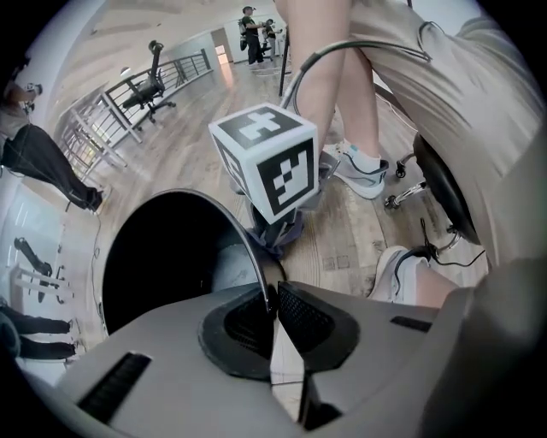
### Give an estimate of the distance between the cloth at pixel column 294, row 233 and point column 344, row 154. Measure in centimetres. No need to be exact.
Around 25 centimetres.

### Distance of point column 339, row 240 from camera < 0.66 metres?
Yes.

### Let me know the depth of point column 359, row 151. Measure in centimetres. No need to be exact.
27 centimetres or so.

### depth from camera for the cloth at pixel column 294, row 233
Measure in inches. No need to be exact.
11 inches from the camera.

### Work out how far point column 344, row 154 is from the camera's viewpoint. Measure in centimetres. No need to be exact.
Around 30 centimetres.

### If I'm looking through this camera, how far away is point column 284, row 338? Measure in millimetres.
It's 236 millimetres away.

